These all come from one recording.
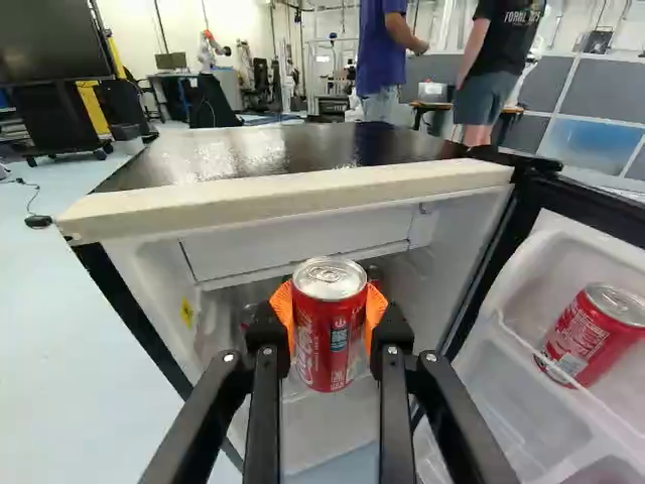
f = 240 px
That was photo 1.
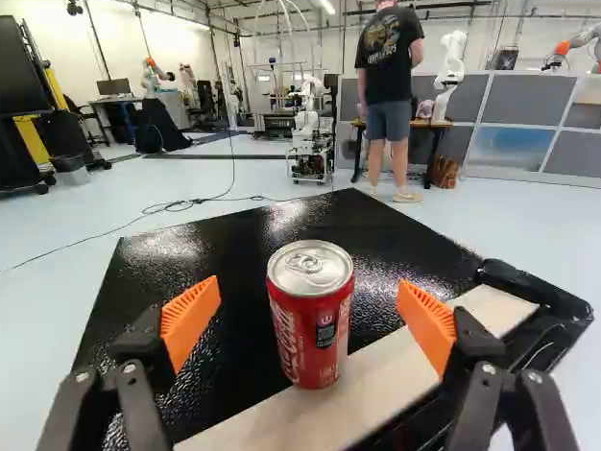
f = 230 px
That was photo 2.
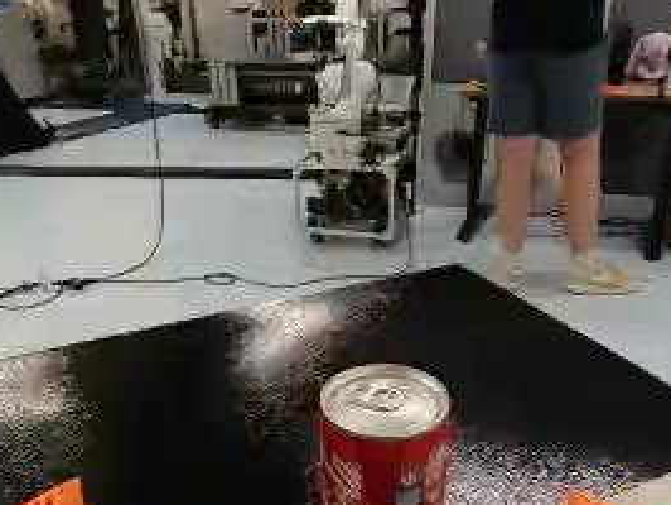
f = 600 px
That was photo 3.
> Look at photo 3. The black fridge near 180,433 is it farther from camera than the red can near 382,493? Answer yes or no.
Yes
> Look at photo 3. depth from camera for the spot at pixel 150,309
It's roughly 2456 mm from the lens.
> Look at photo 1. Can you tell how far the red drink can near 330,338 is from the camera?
Roughly 161 mm from the viewpoint.
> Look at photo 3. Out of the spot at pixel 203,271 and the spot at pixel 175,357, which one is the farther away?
I'd go with the spot at pixel 203,271.
